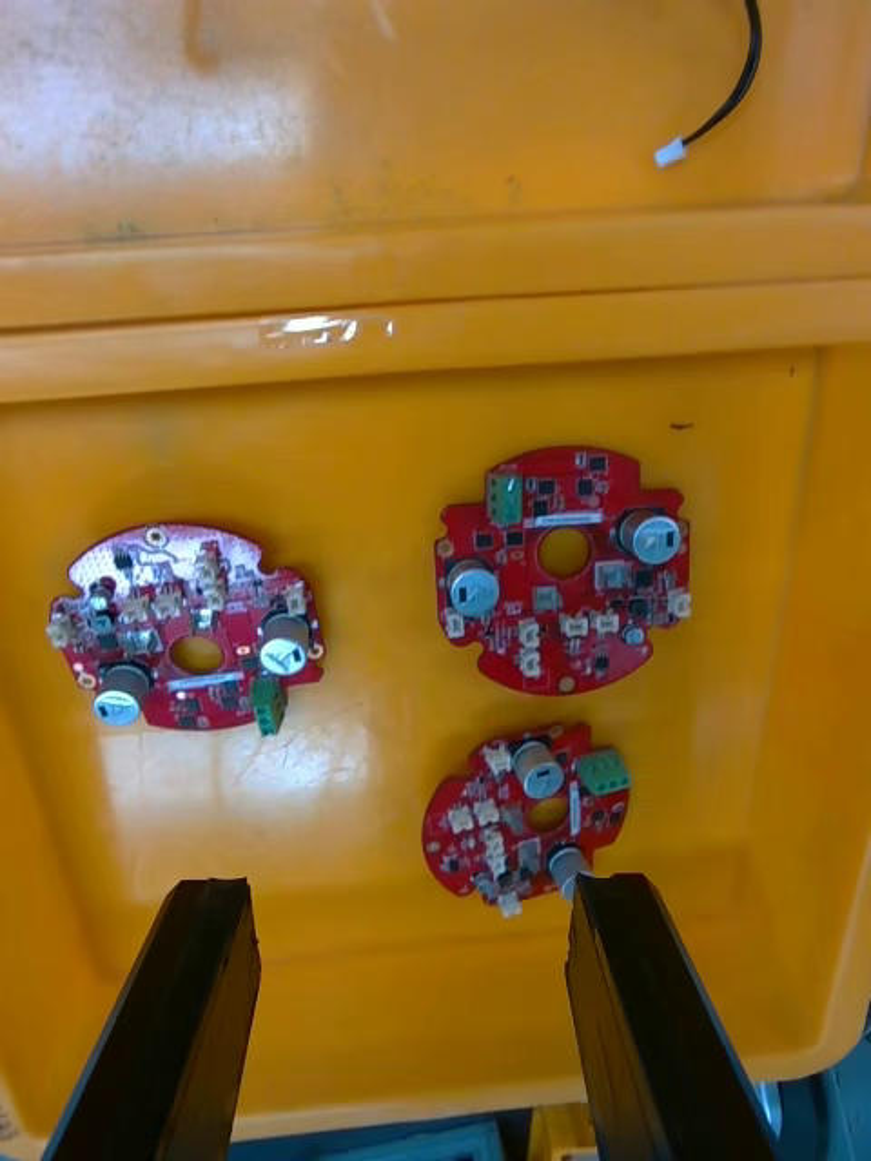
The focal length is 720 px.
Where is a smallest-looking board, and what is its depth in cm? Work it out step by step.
Location: (525, 815)
Endpoints: (455, 895), (590, 739)
Size in the image = sqrt((590 - 455)^2 + (895 - 739)^2) = 206 px
Physical size: about 9.1 cm
Depth = focal length * physical size / size in the image = 720 * 9.1 / 206 = 31.8 cm
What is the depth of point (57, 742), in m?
0.279
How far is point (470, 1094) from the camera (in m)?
0.285
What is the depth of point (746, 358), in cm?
23.9
